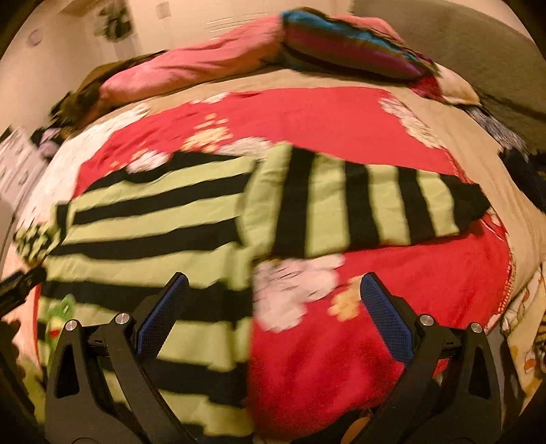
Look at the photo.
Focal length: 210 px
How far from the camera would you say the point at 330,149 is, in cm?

33.6cm

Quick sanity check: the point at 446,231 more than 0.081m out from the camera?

yes

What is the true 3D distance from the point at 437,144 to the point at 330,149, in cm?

26.8cm

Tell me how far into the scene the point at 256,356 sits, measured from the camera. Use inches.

6.4in

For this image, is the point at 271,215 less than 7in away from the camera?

no

